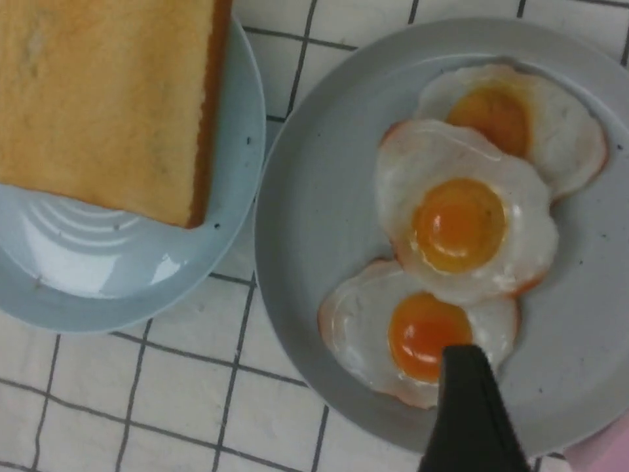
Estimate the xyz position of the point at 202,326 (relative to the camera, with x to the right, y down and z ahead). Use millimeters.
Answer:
(-55, 45, 294)

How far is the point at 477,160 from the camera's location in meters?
0.248

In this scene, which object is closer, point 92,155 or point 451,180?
point 451,180

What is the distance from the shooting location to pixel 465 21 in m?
0.256

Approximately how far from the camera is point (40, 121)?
0.297 m

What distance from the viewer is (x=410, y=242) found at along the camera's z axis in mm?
258

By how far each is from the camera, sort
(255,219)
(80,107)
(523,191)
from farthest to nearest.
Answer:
(80,107) → (255,219) → (523,191)

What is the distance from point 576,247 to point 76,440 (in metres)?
0.259

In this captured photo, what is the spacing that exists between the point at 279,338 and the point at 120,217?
0.356 ft

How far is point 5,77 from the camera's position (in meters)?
0.299

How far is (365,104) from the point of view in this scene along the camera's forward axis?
0.278 meters

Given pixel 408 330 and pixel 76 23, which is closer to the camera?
pixel 408 330

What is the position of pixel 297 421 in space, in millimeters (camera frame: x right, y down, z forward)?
(-8, 88, 281)

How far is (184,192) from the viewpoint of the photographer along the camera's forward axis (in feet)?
0.915

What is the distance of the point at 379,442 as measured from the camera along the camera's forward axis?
270 mm

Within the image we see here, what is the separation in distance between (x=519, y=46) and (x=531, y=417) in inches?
6.30

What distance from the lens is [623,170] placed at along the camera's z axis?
0.249 m

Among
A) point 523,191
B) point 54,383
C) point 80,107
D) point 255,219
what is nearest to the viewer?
point 523,191

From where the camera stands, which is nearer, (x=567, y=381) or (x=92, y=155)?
(x=567, y=381)

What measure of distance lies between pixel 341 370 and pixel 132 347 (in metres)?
0.108

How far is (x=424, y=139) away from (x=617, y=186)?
85mm

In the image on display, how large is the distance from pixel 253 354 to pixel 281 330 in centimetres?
3.0

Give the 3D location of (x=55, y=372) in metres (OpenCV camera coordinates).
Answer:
(-0.133, 0.070, 0.313)
